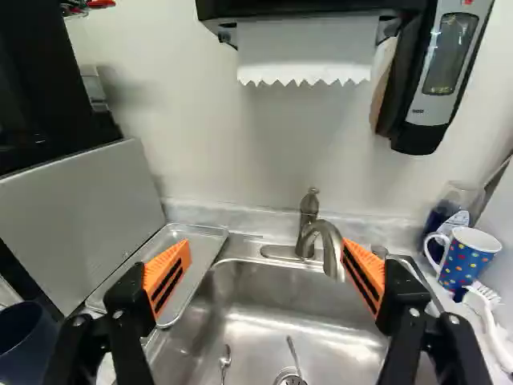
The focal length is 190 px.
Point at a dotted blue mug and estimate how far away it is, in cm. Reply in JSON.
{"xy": [470, 249], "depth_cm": 40.1}
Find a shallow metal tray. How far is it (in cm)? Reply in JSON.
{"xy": [207, 240], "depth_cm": 63.6}
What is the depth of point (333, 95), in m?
0.46
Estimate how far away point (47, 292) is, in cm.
34.8
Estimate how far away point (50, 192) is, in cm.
33.9
